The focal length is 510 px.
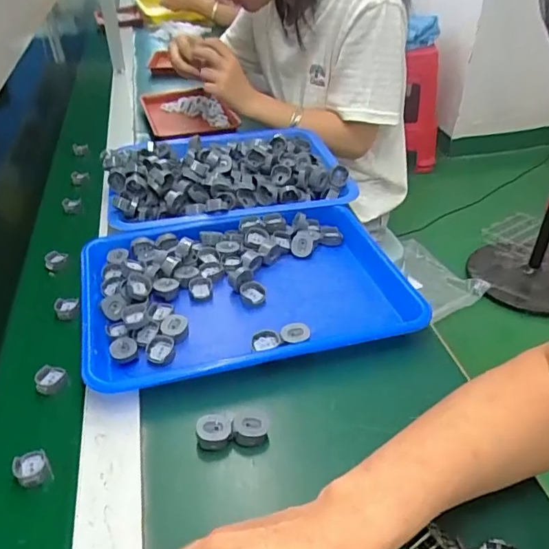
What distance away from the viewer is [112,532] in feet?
1.153

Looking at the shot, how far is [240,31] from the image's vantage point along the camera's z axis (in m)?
1.040

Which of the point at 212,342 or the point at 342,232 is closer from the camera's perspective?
the point at 212,342

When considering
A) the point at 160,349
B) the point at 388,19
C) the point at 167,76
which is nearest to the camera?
the point at 160,349

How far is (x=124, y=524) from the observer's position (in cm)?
35.5

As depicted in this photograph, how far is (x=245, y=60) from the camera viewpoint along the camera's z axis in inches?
41.58

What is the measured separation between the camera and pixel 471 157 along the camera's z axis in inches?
93.80

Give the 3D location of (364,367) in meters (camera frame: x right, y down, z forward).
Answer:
(0.082, 0.085, 0.469)

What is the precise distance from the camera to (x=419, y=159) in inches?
88.84

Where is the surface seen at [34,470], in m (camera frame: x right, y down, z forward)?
(-0.194, 0.158, 0.393)

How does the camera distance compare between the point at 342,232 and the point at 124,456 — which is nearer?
the point at 124,456

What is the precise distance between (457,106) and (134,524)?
225.3cm

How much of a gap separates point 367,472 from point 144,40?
1475 millimetres

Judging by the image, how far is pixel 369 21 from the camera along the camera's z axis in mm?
780

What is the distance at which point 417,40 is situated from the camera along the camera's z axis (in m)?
2.028

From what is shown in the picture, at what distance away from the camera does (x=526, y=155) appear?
247.7 centimetres

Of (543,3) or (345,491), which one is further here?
(543,3)

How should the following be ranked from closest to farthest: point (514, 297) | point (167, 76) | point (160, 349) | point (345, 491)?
point (345, 491) < point (160, 349) < point (167, 76) < point (514, 297)

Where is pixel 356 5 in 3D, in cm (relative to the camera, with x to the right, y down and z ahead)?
(11.9, -39.4, 77.6)

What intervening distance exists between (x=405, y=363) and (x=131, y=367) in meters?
0.256

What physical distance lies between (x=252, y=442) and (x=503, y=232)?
1685 millimetres

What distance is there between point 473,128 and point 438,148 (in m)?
0.182

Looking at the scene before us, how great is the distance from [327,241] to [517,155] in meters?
2.152
